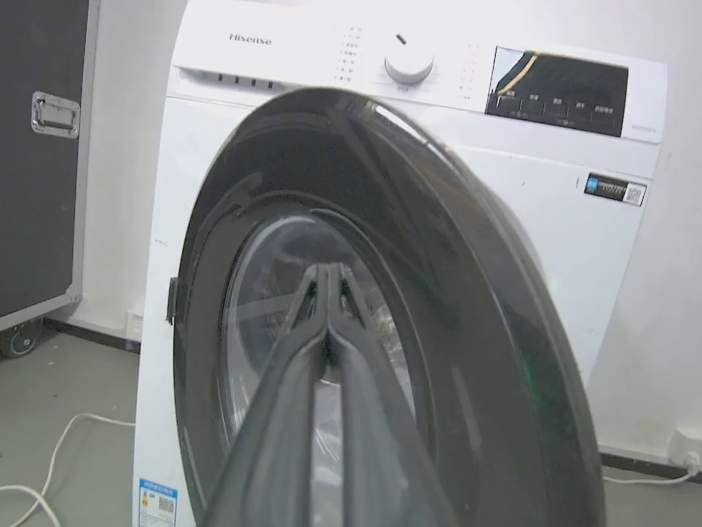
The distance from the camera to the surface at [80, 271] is one hundred fourteen centimetres.
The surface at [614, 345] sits ninety-eight centimetres from the camera.
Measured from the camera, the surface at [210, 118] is forty-five centimetres away.
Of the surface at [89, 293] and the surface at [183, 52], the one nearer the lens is the surface at [183, 52].
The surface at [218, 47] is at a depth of forty-four centimetres.
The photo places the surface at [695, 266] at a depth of ninety-two centimetres.
